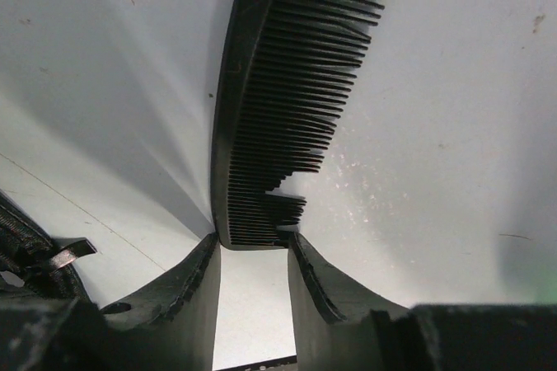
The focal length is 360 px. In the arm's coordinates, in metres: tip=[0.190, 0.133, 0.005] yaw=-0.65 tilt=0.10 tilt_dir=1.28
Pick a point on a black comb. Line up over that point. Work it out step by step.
Black comb: at (297, 40)
Going straight down, the gripper lands at: (254, 240)
Gap right in the picture ≈ 0.011 m
Gap up in the picture ≈ 0.083 m
Picture right, in the arm's axes = (cos(yaw), sin(yaw)) = (cos(-0.65), sin(-0.65)) = (0.796, -0.605)
Picture up, in the arm's axes = (-sin(yaw), cos(yaw)) = (0.605, 0.796)
Move = gap right * picture right + gap up * picture up = 0.011 * (0.796, -0.605) + 0.083 * (0.605, 0.796) = (0.059, 0.059) m
New position = tip + move = (0.190, 0.133) + (0.059, 0.059) = (0.249, 0.192) m
Distance to move = sqrt(0.059^2 + 0.059^2) = 0.083 m
Lined up to begin with (within 0.02 m)? 0.083 >= 0.02, so no
